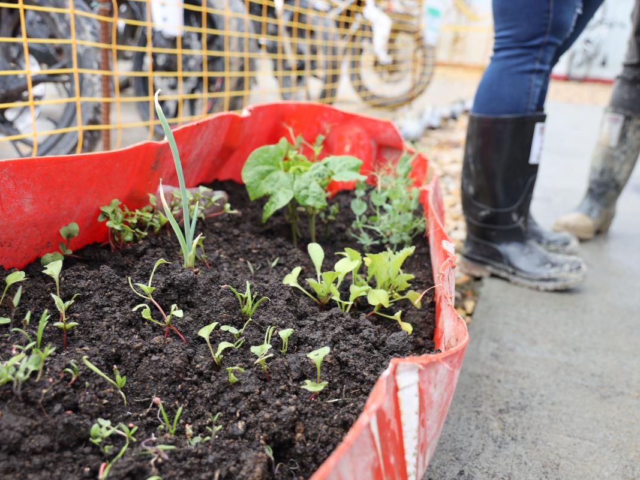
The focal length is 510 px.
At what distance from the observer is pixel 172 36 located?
2.53 m

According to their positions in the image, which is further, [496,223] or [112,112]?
[112,112]

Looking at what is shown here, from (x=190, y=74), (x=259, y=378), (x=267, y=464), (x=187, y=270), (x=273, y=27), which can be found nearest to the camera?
(x=267, y=464)

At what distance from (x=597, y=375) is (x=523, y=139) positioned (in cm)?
69

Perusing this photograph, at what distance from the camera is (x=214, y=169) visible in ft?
4.40

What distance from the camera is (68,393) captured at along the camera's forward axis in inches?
24.8

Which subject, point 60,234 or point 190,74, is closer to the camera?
point 60,234

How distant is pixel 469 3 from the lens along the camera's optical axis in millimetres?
10664

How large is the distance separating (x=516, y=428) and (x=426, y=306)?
1.08 ft

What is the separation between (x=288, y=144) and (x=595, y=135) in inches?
164

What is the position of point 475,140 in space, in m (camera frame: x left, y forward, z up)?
(-0.48, 1.58, 0.31)

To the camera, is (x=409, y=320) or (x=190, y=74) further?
(x=190, y=74)

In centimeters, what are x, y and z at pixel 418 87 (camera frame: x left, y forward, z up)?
(-93, 484, 144)

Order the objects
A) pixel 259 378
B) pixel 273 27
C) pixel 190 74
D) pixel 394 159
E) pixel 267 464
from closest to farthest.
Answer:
1. pixel 267 464
2. pixel 259 378
3. pixel 394 159
4. pixel 190 74
5. pixel 273 27

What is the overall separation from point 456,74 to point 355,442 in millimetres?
9498

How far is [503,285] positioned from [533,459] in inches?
31.4

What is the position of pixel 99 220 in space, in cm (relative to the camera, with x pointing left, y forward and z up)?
(41, 96, 4)

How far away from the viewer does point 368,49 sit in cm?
474

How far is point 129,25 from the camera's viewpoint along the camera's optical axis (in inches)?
122

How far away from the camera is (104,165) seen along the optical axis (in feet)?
3.08

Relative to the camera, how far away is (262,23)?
2.99m

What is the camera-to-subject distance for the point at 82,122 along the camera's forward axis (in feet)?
6.71

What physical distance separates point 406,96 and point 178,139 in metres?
3.92
